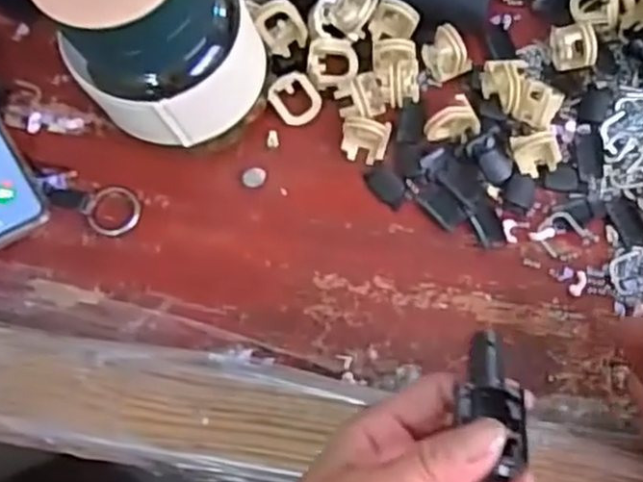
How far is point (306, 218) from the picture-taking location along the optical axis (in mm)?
366

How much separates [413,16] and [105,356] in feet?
0.70

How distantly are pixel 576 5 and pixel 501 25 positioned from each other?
1.54 inches

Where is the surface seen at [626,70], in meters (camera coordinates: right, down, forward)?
(0.152, -0.085, 0.353)

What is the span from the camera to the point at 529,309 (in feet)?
1.10

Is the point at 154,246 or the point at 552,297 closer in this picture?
the point at 552,297

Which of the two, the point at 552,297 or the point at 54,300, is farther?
the point at 54,300

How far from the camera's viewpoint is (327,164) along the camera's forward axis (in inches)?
14.59

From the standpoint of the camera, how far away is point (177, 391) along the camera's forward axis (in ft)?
1.11

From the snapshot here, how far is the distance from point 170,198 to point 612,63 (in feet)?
0.74

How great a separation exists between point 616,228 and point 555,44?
0.321 feet

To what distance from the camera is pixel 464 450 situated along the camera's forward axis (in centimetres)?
23.8

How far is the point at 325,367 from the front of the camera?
0.34 m

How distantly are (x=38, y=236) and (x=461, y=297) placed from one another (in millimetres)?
201

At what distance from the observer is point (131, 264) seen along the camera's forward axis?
37.3cm

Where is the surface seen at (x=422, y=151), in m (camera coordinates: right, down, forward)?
(0.050, -0.044, 0.362)

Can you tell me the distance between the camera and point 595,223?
0.34 m

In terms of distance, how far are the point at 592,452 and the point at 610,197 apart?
120 mm

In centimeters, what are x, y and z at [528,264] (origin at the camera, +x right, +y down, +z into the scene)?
(9.8, 1.1, 34.0)

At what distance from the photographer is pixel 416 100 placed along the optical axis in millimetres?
371
